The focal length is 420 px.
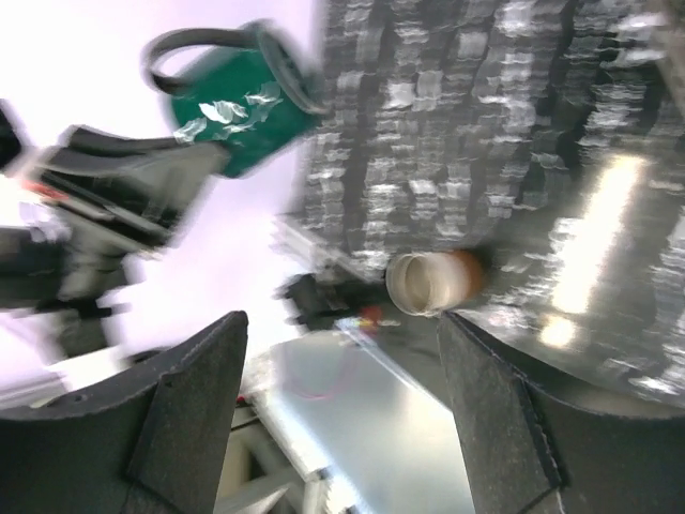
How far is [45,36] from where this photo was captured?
58.0cm

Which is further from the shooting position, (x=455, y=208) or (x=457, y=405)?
(x=455, y=208)

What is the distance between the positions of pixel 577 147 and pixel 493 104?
116 millimetres

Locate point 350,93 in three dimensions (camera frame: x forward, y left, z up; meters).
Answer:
(0.703, -0.006, 0.282)

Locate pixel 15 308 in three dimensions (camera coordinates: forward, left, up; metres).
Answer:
(0.339, 0.271, -0.039)

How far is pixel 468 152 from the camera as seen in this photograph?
0.536m

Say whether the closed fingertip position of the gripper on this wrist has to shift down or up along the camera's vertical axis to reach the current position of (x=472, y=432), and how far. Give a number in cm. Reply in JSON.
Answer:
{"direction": "down", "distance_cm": 2.5}

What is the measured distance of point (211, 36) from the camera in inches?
10.69

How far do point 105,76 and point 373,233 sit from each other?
485 mm

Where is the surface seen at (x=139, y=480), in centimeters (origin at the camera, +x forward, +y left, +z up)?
(7.2, 3.6, -3.8)

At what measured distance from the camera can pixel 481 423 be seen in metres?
0.103

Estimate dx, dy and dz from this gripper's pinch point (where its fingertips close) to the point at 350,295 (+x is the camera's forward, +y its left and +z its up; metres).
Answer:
(0.554, -0.008, -0.036)

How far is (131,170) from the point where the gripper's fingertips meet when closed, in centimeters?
22.0

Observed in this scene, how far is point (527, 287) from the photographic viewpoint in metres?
0.496

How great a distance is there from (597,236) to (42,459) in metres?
0.479

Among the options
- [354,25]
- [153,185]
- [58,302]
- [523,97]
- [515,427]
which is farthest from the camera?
[354,25]

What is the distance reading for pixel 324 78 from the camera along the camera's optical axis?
0.755 metres

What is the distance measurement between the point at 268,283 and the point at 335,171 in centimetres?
35.8

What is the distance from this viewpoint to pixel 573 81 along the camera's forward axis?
0.424m

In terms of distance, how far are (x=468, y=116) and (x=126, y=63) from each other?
0.529m

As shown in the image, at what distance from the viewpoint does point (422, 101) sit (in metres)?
0.584

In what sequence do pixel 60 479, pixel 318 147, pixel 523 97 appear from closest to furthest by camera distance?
1. pixel 60 479
2. pixel 523 97
3. pixel 318 147

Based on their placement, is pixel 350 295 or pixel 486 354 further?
pixel 350 295

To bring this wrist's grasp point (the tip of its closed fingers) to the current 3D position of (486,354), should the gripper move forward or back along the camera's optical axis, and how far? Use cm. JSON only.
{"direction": "back", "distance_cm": 5.1}

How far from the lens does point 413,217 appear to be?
0.628 meters

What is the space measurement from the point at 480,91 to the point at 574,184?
0.542 feet

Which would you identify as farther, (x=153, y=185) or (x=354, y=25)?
(x=354, y=25)
